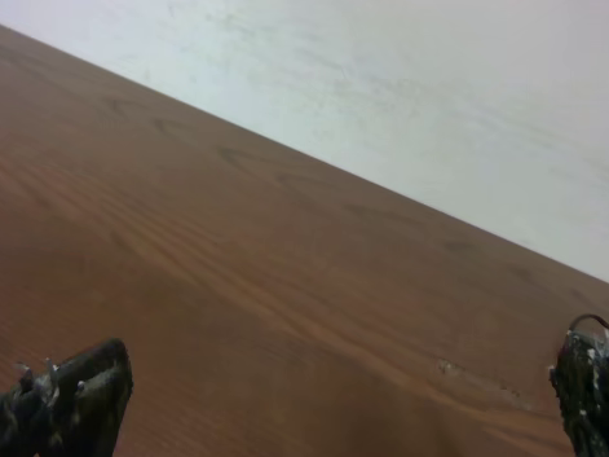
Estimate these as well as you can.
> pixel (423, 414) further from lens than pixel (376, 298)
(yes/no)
no
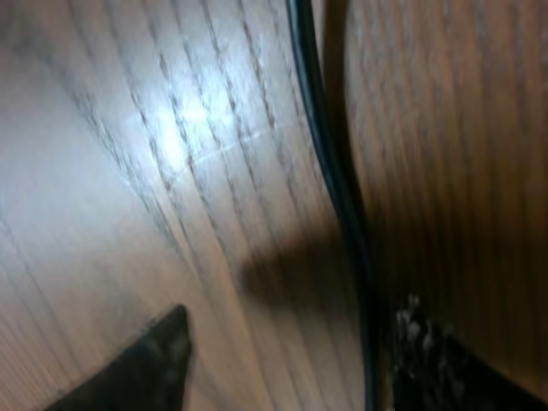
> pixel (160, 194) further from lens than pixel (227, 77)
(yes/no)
yes
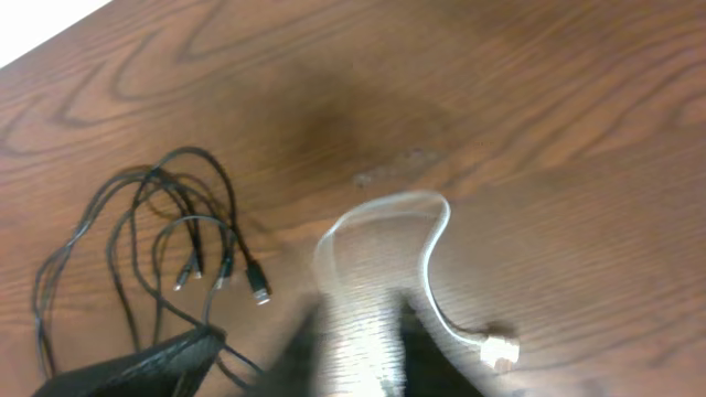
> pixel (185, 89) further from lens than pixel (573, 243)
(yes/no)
yes
